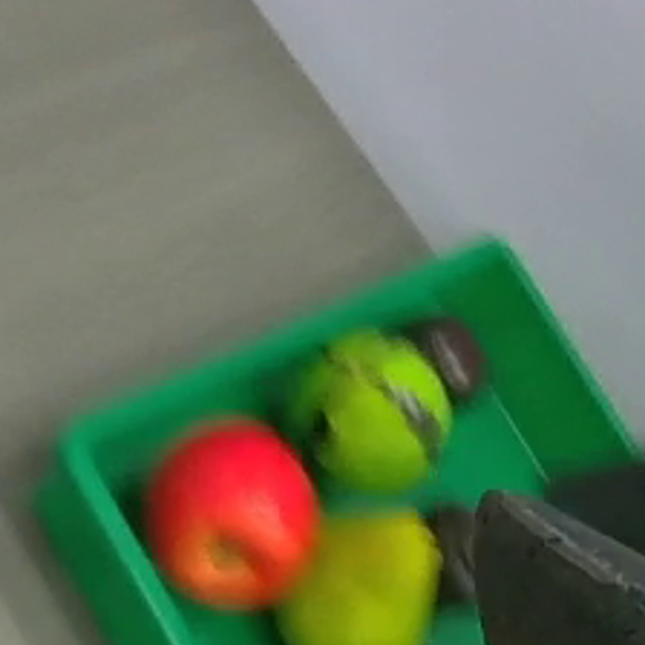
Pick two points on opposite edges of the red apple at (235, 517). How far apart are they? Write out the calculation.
Real size ≈ 7.5 cm
Opposite edges: (164, 458), (297, 568)
Apparent size = sqrt((297 - 164)^2 + (568 - 458)^2) = 173 px
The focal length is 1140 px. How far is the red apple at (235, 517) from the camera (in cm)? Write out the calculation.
Depth = focal length * real size / apparent size = 1140 * 7.5 / 173 = 49.4 cm
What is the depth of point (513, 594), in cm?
13.4
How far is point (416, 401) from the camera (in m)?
0.553
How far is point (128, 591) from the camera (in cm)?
45.7
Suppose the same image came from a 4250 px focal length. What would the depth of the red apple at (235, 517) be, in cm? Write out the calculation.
Depth = focal length * real size / apparent size = 4250 * 7.5 / 173 = 184.2 cm
